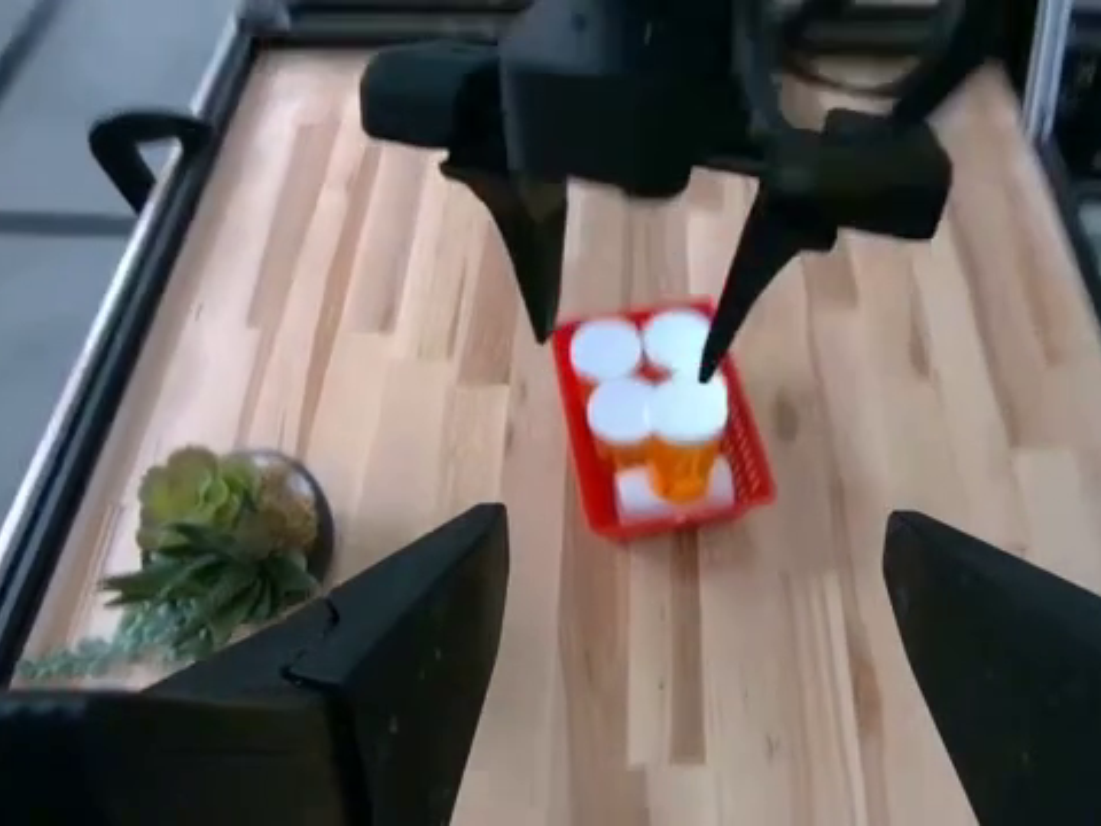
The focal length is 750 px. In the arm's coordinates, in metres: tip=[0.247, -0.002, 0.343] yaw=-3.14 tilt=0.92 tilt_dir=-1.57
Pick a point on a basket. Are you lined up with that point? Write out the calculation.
Basket: pixel (755, 469)
Going straight down, the gripper lands at: (662, 800)
Error right in the picture ≈ 0.057 m
Error up in the picture ≈ 0.175 m
Picture right, in the arm's axes = (cos(yaw), sin(yaw)) = (cos(-3.14), sin(-3.14)) = (-1.000, -0.002)
Picture up, in the arm's axes = (-sin(yaw), cos(yaw)) = (0.002, -1.000)
Move = error right * picture right + error up * picture up = 0.057 * (-1.000, -0.002) + 0.175 * (0.002, -1.000) = (-0.057, -0.175) m
Target = tip + move = (0.247, -0.002) + (-0.057, -0.175) = (0.190, -0.177) m
Length of the move = sqrt((-0.057)^2 + (-0.175)^2) = 0.184 m
Lined up (within 0.02 m)? 0.184 >= 0.02, so no
